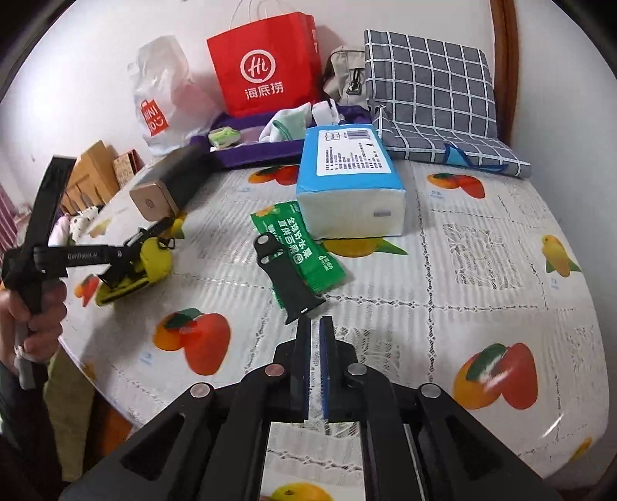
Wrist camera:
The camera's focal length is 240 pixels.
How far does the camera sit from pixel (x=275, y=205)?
roughly 241 mm
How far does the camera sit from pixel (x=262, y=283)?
roughly 198 mm
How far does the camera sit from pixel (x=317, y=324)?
roughly 168 mm
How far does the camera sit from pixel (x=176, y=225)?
roughly 280 mm
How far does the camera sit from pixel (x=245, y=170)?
roughly 344 mm
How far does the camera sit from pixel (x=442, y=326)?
roughly 149 mm
